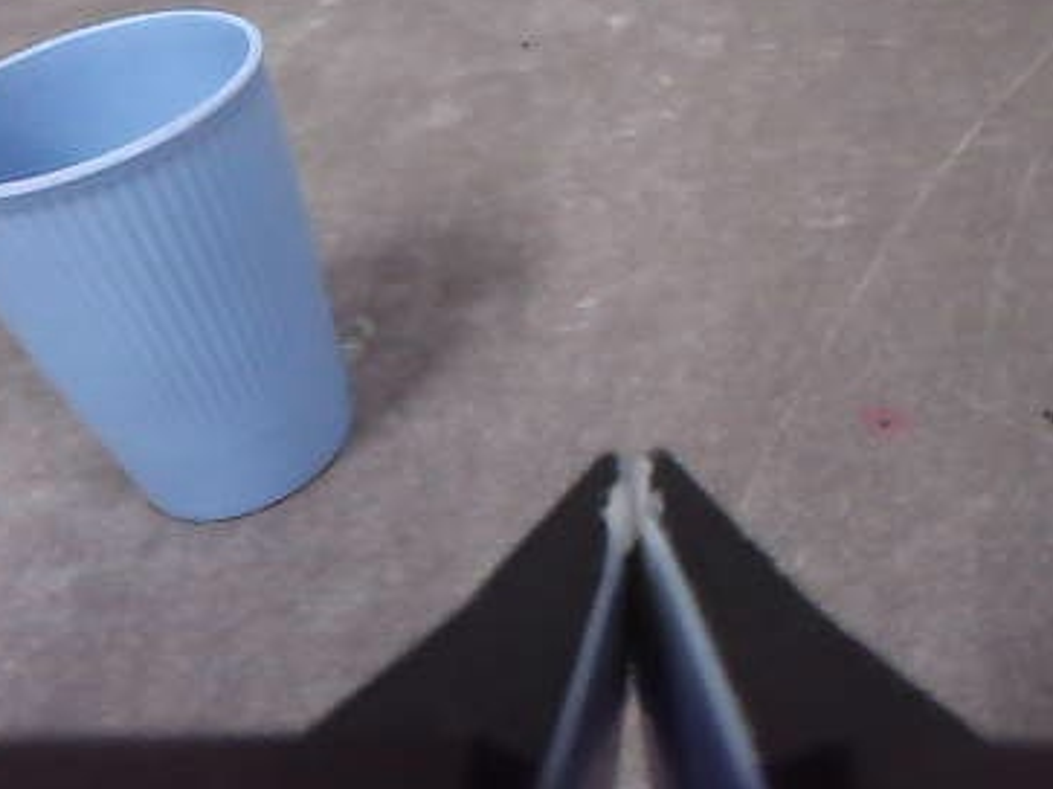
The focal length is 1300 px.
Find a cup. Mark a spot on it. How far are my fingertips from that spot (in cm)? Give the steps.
Where the fingertips would meet: at (634, 486), depth ≈ 13.4 cm
Cup: at (105, 178), depth ≈ 26.1 cm
Ahead = object depth - fingertip depth = 26.1 - 13.4 = 12.7 cm
Right of the fingertips ≈ -10.5 cm
Down from the fingertips ≈ -3.7 cm
Straight-line distance = √(ahead² + right² + down²) = √(12.7² + (-10.5)² + (-3.7)²) = 16.9 cm
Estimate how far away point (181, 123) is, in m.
0.267
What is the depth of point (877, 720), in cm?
8.1
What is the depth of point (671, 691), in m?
0.103
